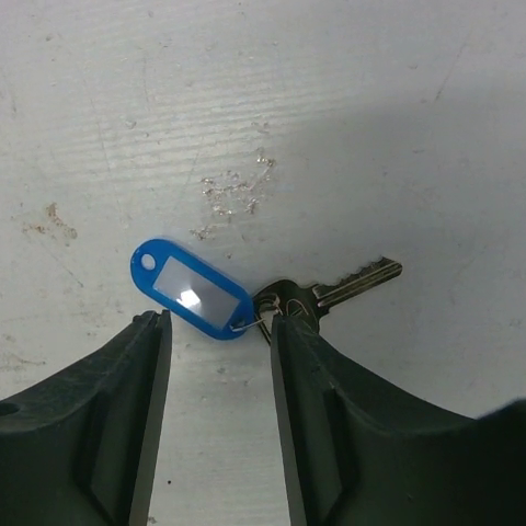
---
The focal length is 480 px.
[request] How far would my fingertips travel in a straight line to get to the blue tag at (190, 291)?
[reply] Approx. 26 mm.
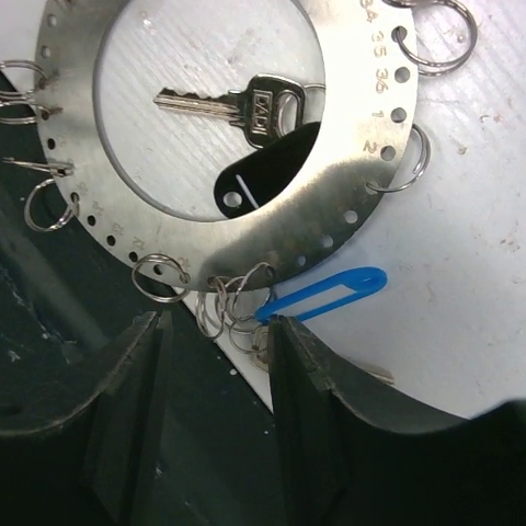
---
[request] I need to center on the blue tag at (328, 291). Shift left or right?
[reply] Right.
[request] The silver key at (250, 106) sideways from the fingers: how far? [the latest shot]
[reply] 11 mm to the right.
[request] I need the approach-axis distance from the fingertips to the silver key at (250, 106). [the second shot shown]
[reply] Approx. 60 mm.
